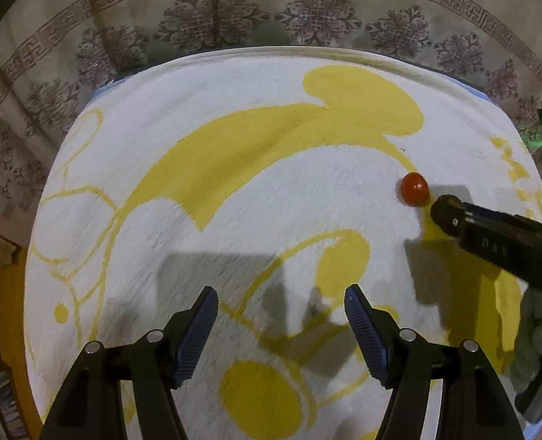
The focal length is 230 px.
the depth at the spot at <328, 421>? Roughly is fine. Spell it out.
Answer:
Twelve centimetres
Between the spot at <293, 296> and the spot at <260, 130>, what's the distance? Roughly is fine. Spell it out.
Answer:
Fifteen centimetres
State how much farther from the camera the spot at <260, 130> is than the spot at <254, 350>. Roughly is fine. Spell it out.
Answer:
Six centimetres
